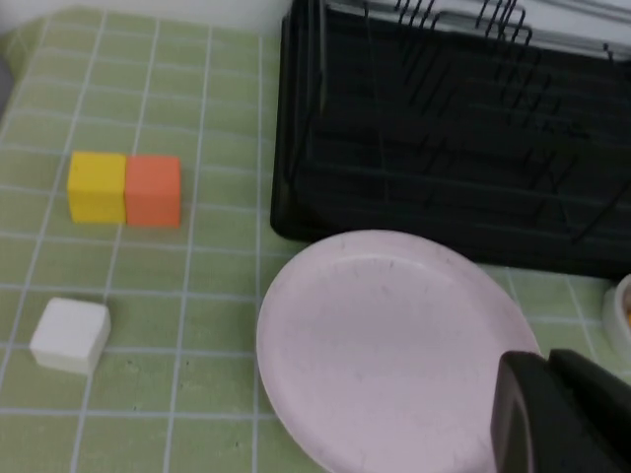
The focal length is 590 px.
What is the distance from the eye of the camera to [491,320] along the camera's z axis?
0.435m

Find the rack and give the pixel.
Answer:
(444,138)

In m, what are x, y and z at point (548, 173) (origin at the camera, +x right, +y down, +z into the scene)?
(0.206, -0.062, 0.523)

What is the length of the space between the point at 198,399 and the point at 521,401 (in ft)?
0.966

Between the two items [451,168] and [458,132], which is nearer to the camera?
[458,132]

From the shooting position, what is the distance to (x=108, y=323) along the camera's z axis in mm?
366

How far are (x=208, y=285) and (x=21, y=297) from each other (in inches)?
4.63

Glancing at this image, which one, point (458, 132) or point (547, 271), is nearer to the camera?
point (458, 132)

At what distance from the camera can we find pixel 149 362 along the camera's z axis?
37.1 cm

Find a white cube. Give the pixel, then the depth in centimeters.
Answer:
[69, 336], 34.3 centimeters

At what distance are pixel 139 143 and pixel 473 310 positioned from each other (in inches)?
11.56

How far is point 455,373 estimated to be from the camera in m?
0.404

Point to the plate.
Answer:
[385,345]

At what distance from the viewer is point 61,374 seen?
35.6 cm

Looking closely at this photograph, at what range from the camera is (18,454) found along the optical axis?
0.326 metres

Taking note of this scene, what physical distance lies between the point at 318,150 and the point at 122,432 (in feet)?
0.852

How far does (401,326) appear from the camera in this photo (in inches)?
16.51

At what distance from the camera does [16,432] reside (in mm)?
333

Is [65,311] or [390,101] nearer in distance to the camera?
[65,311]

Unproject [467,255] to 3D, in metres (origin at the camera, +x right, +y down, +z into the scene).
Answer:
(0.121, 0.008, 0.463)
